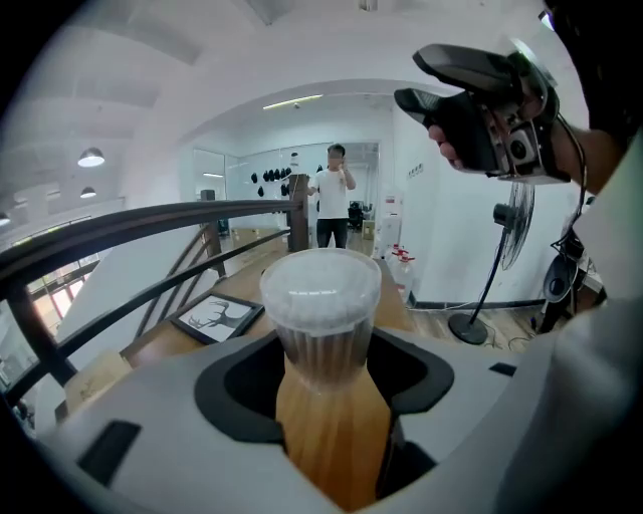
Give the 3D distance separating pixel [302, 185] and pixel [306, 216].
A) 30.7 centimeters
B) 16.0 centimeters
A
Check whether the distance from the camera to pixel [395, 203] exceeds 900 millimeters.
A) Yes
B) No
A
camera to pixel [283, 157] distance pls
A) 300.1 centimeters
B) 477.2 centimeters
A
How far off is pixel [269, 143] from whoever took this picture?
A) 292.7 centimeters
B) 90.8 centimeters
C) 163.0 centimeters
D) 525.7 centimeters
A
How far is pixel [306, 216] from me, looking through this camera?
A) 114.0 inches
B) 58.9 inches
B
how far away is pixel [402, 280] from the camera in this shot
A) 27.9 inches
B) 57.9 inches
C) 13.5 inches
B
